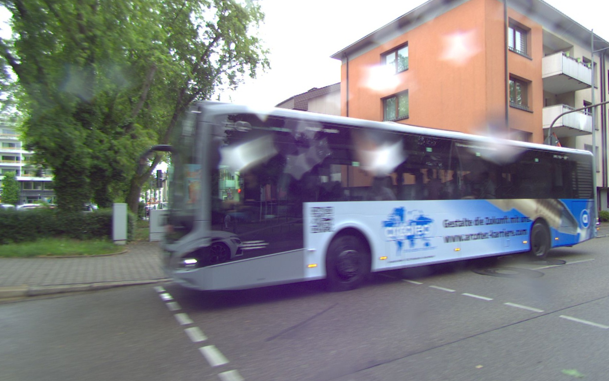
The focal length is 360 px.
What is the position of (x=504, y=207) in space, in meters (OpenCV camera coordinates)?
(4.76, 0.39, 8.38)

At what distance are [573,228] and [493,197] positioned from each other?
373 centimetres

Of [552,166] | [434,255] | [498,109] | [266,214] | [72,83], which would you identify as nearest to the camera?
[266,214]

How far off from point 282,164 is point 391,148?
231 centimetres

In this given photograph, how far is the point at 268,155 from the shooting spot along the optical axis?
780 cm

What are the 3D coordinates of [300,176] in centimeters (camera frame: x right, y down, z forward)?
(-6, -22, 595)

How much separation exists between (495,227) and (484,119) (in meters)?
10.5

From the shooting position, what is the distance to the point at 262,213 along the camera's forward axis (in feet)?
18.7

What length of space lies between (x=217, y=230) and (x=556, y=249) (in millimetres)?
10303

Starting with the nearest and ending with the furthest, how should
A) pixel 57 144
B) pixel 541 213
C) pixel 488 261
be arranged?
pixel 488 261, pixel 541 213, pixel 57 144

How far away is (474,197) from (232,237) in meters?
5.52

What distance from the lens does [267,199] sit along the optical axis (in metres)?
6.04

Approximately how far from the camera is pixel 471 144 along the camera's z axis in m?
7.88

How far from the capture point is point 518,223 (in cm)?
859

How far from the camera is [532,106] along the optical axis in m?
19.4

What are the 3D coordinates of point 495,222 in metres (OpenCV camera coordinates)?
(4.43, 0.70, 8.16)

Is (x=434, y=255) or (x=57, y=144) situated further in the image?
(x=57, y=144)

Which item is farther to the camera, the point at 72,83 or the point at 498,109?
the point at 498,109

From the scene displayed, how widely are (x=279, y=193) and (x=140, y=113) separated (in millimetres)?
12509

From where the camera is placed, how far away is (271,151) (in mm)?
7660

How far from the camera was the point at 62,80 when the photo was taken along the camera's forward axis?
10.9 metres

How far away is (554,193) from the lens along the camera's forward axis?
10230 mm

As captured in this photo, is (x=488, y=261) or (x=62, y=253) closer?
(x=488, y=261)
